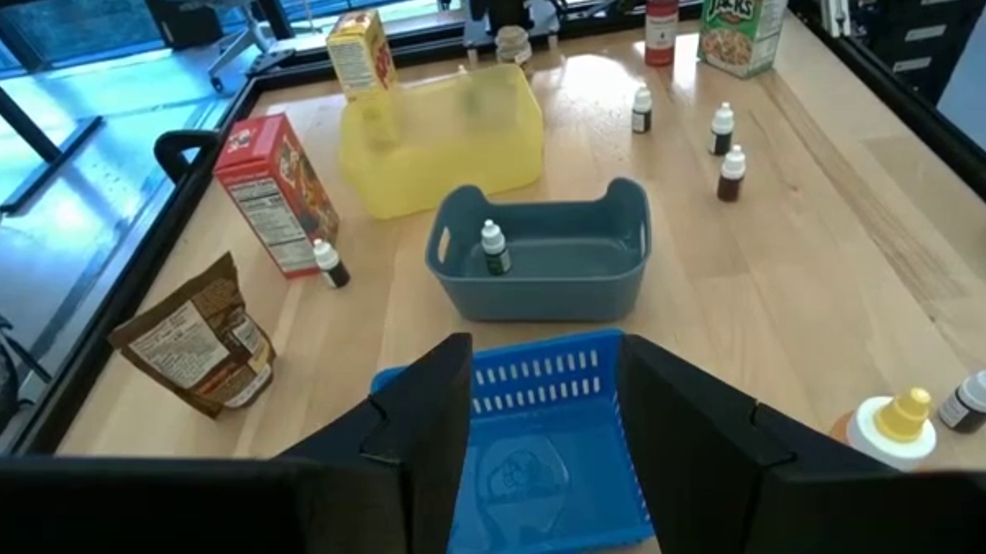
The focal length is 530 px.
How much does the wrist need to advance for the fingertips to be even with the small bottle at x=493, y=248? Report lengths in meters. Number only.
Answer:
0.294
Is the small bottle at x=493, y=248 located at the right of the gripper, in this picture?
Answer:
No.
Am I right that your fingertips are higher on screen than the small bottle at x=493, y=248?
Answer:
No.
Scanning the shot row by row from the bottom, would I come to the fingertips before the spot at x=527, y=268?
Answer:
Yes.
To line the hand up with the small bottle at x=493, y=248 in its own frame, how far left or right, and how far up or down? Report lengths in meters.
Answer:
0.012 to the left, 0.073 down
